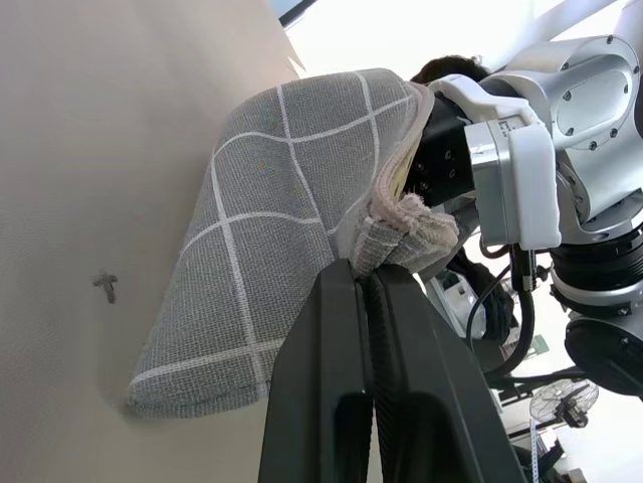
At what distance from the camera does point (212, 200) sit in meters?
0.130

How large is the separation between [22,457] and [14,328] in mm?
25

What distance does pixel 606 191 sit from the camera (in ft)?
0.711

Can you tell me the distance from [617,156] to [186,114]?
0.719ft

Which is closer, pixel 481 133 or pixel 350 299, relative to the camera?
pixel 350 299

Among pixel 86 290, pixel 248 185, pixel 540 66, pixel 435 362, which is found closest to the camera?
pixel 435 362

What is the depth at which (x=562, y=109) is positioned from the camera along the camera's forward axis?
181mm

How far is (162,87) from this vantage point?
171mm

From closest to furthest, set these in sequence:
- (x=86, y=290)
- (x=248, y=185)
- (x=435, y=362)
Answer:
(x=435, y=362)
(x=86, y=290)
(x=248, y=185)

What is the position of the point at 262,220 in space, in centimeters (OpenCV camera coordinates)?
(-1.8, -0.7, 12.4)

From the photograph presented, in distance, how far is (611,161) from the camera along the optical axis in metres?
0.208

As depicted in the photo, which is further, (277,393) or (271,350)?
(271,350)

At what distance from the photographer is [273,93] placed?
0.161m

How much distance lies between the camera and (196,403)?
9.7 cm

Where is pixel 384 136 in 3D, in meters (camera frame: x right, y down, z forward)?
(0.023, -0.040, 0.146)

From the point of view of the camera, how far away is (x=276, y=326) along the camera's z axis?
0.106m

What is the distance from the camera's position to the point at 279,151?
149mm

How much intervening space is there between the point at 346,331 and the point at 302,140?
0.334ft

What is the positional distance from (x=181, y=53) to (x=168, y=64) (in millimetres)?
25

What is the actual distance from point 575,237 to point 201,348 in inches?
9.51

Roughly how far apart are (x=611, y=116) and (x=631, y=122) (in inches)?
0.76

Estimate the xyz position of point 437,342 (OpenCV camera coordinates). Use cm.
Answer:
(1.9, 1.6, 6.5)

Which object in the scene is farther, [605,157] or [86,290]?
[605,157]
